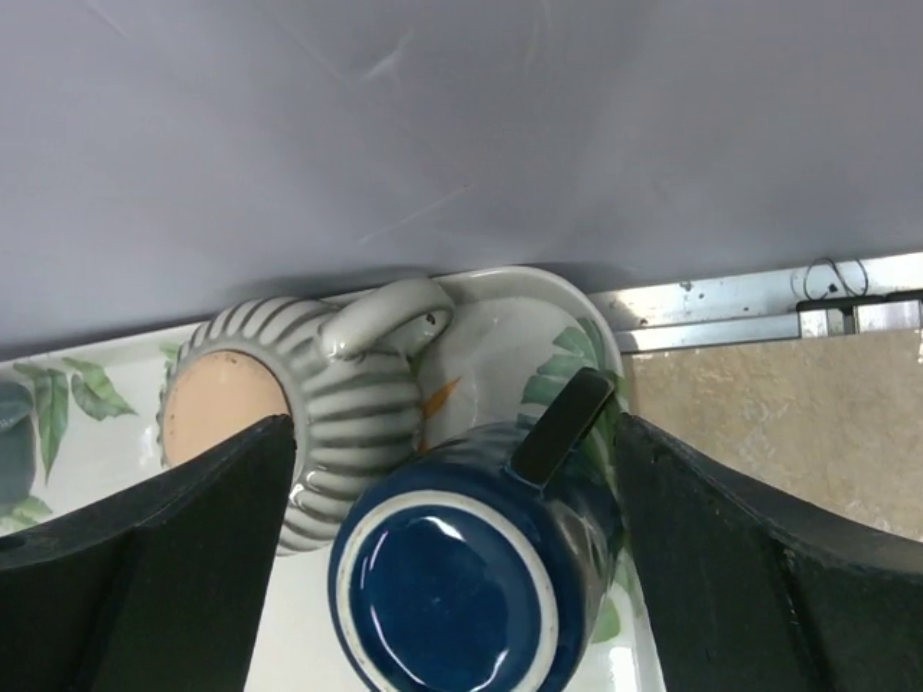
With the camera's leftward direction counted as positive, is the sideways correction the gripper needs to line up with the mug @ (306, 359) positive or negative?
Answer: positive
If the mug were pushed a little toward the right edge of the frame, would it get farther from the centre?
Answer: no
